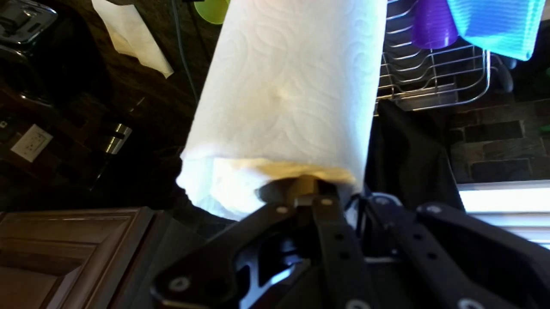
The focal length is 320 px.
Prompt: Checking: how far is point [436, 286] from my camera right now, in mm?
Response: 75

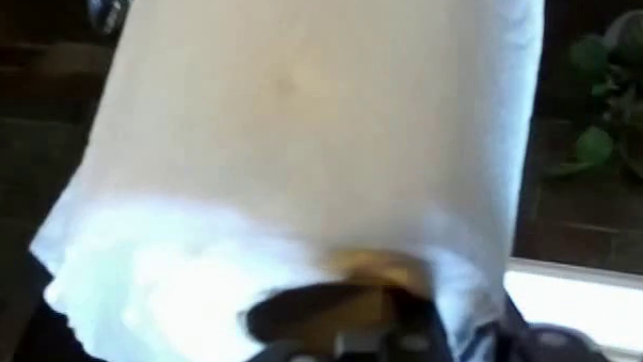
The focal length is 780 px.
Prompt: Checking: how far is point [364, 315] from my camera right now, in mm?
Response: 140

